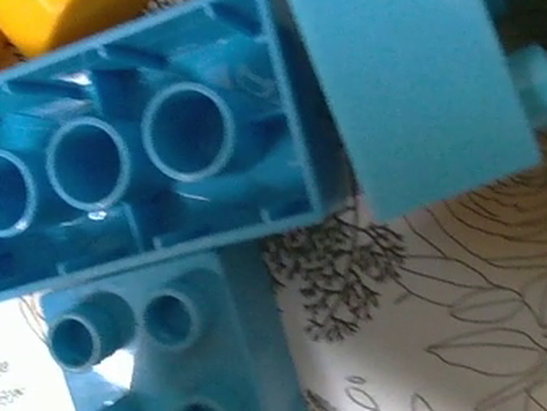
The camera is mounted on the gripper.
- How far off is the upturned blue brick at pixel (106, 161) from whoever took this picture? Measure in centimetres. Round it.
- Close to 10 centimetres.
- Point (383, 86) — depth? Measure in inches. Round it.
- About 3 inches.
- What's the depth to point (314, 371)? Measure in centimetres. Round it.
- 11 centimetres from the camera.
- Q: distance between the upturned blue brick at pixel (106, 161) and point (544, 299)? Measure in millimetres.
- About 71 millimetres.
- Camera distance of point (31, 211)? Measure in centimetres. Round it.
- Point (31, 211) sits about 9 centimetres away.
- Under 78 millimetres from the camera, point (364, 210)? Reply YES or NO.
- NO.
